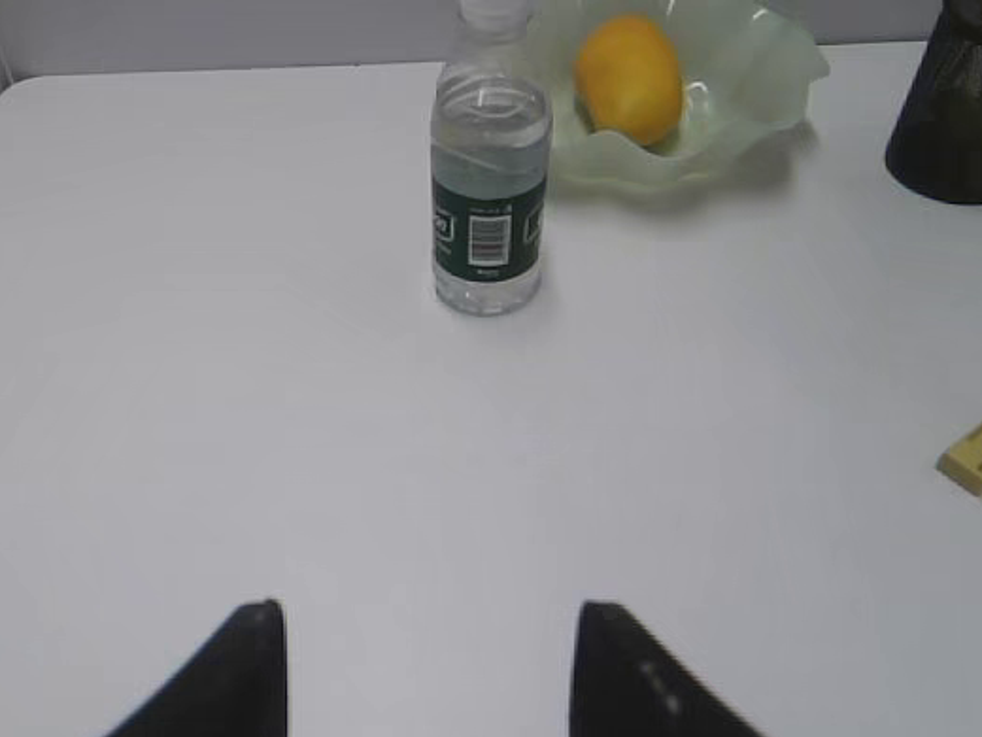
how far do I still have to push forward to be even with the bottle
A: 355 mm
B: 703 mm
A
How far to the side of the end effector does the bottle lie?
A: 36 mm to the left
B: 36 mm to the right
B
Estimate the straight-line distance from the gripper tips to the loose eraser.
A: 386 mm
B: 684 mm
A
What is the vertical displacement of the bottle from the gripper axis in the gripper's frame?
19 mm up
